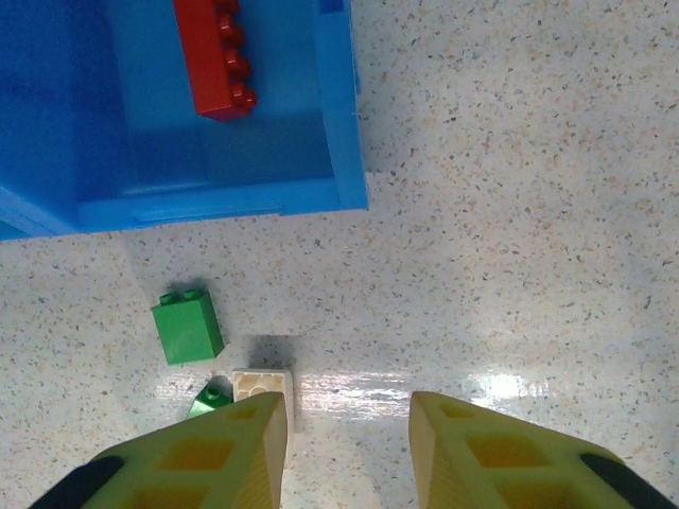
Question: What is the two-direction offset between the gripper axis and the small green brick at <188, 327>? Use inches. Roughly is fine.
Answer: 4 inches left; 3 inches down

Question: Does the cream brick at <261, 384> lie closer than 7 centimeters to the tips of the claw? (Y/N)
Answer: N

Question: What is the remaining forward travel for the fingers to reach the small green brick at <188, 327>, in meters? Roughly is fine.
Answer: 0.14 meters

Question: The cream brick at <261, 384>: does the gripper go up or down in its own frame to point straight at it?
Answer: down

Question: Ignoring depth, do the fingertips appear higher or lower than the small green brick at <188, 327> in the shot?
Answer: lower

